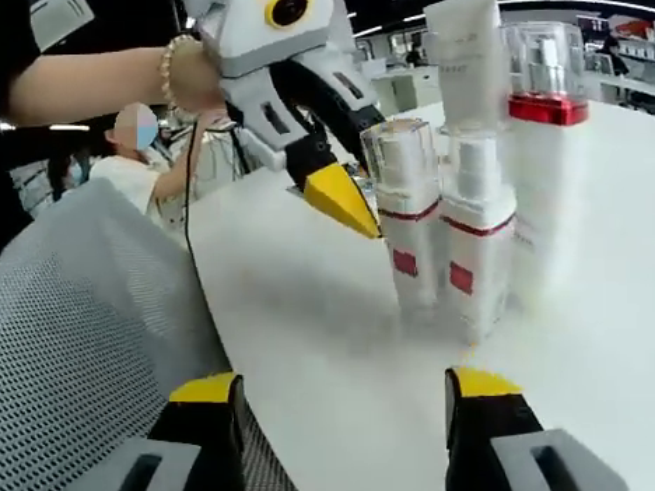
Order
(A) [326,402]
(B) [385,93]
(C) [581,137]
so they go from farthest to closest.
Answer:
(B) [385,93], (A) [326,402], (C) [581,137]

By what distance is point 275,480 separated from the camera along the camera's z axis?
128 millimetres

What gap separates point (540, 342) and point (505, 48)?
0.165 m

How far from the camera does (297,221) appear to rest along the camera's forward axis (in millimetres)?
360

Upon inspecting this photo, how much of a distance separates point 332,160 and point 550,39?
13.0 cm

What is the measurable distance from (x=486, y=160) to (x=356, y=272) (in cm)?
16.2

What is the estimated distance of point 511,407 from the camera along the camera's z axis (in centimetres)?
6.3

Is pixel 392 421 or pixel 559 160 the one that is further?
pixel 392 421

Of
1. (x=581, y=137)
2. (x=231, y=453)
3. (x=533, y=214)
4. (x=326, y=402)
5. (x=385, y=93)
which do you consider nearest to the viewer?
(x=231, y=453)

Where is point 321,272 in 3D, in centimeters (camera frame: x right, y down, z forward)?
(-0.6, 2.3, 26.1)

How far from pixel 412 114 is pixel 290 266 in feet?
2.197

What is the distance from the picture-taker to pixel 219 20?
4.76 inches

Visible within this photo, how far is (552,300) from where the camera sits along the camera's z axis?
15.5cm

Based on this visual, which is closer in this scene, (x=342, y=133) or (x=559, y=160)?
(x=559, y=160)

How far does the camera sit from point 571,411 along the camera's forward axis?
0.307ft

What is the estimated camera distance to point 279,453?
131 mm

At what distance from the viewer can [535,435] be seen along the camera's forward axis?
0.154 ft

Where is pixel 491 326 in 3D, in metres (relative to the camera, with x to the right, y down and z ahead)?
(0.097, 0.049, 0.153)

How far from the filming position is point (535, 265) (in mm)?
138

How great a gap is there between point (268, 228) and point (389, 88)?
148.83 inches

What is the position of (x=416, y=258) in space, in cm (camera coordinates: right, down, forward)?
(4.4, 0.6, 14.1)

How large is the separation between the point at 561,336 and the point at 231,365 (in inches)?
8.80

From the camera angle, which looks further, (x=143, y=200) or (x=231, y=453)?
(x=143, y=200)
